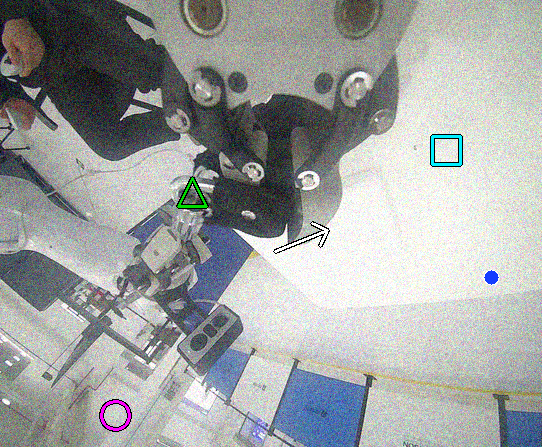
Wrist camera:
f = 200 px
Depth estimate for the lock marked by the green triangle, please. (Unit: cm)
About 12.1 centimetres.

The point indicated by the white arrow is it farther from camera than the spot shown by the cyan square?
Yes.

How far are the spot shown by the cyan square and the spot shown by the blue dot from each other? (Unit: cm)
My estimate is 29.7 centimetres.

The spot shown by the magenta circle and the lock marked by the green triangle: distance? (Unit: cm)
Roughly 675.2 centimetres.

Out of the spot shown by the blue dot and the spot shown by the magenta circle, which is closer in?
It looks like the spot shown by the blue dot is nearer.

